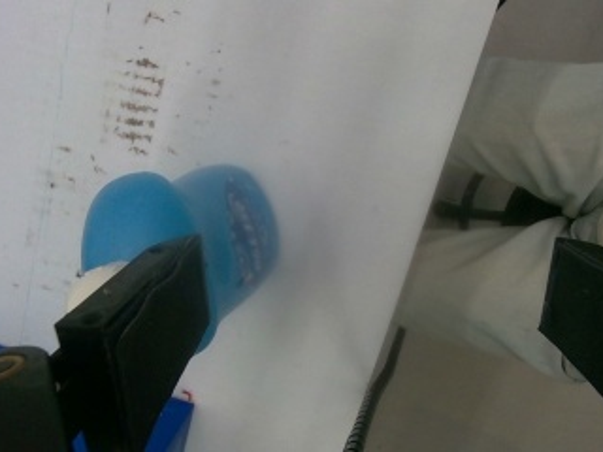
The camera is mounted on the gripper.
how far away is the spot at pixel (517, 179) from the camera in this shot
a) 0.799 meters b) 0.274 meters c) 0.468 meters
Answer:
c
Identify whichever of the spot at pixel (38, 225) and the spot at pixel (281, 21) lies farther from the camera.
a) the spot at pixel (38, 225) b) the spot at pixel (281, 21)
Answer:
a
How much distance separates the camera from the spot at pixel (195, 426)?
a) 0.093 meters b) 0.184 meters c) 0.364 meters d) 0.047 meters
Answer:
c
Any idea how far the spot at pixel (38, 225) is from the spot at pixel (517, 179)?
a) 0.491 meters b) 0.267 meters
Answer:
a
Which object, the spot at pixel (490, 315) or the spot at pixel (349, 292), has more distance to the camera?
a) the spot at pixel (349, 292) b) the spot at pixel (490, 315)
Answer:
b
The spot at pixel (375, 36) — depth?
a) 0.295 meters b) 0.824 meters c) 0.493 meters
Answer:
a
